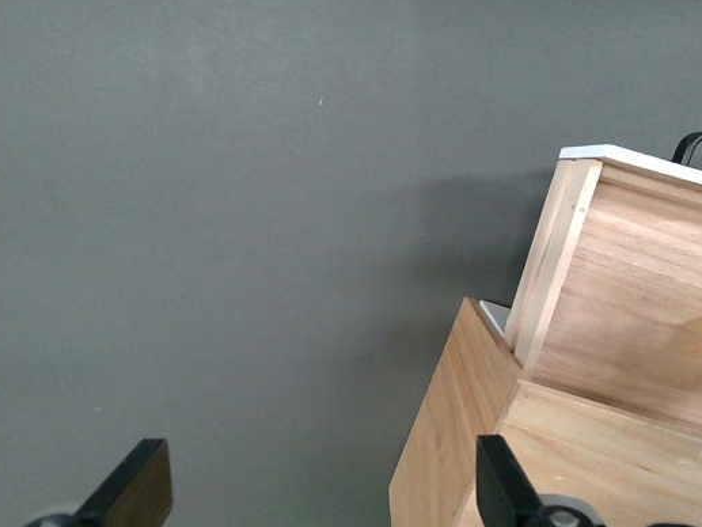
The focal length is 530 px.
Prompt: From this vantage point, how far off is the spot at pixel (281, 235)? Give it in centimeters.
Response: roughly 55.8cm

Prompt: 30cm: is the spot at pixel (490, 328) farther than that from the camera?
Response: yes

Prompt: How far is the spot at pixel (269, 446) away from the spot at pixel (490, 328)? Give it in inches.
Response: roughly 12.1in

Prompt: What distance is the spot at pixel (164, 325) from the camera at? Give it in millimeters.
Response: roughly 586mm

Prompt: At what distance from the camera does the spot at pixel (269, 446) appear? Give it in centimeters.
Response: roughly 62.0cm

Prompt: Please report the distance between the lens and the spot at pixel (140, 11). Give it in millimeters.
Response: roughly 508mm

